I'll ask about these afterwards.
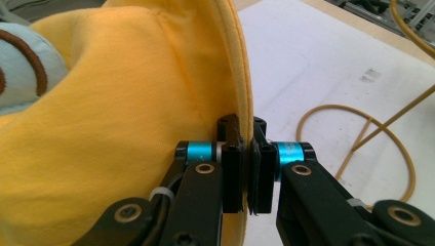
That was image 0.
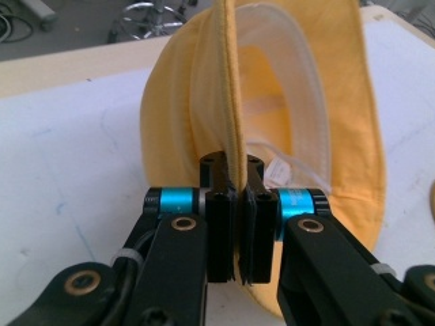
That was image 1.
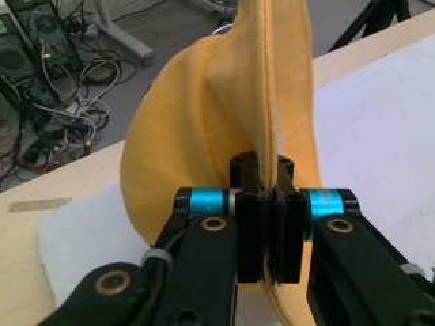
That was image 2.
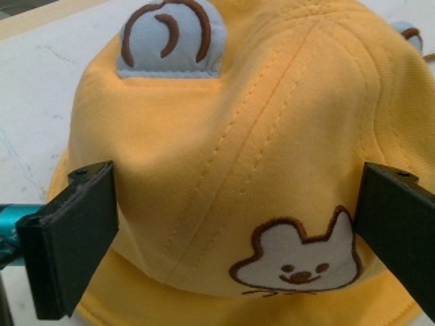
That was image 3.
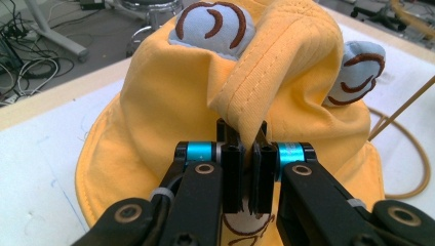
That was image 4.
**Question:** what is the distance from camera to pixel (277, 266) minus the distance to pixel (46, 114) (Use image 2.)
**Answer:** Approximately -1.192 m

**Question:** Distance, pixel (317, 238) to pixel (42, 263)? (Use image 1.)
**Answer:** Approximately 0.169 m

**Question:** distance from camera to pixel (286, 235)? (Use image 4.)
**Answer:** Approximately 0.073 m

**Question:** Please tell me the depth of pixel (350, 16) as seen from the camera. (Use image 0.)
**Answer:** Approximately 0.550 m

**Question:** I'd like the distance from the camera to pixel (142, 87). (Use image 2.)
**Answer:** Approximately 1.411 m

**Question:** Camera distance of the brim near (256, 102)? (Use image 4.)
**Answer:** Approximately 0.089 m

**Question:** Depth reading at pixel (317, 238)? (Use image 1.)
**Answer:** Approximately 0.067 m

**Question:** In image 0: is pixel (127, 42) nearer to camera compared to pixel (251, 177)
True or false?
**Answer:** False

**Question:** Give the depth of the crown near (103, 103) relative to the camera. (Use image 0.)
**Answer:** Approximately 0.105 m

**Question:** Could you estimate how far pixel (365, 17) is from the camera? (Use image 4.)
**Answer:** Approximately 2.059 m

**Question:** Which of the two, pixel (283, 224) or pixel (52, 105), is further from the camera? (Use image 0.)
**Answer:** Pixel (52, 105)

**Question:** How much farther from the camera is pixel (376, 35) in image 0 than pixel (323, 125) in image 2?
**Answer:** 0.142 m

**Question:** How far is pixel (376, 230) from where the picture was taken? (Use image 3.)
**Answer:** Approximately 0.086 m

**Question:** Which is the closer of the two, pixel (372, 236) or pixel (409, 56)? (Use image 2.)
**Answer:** Pixel (372, 236)

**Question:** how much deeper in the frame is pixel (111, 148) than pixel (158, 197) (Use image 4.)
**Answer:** Approximately 0.103 m

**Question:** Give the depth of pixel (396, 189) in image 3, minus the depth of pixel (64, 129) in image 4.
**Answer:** -0.215 m

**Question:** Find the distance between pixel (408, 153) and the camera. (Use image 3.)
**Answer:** Approximately 0.096 m

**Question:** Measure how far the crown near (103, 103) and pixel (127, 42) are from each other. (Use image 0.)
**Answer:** Approximately 0.039 m

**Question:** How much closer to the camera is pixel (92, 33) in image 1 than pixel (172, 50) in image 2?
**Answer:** 0.237 m

